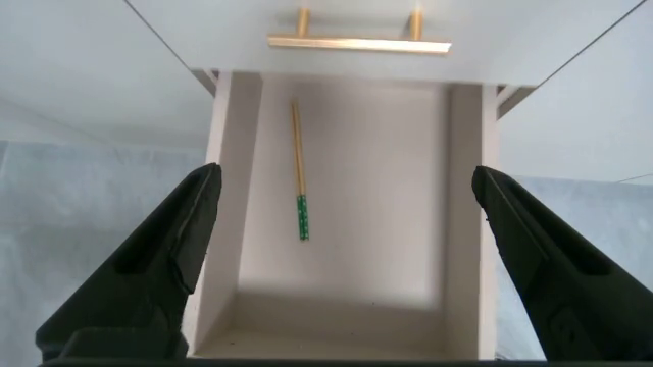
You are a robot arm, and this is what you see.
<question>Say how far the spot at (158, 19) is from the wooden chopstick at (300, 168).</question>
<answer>about 311 mm</answer>
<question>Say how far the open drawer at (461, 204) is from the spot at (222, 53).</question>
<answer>about 349 mm</answer>
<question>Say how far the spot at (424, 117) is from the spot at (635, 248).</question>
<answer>about 691 mm</answer>
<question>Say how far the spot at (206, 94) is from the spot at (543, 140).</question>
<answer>about 500 mm</answer>
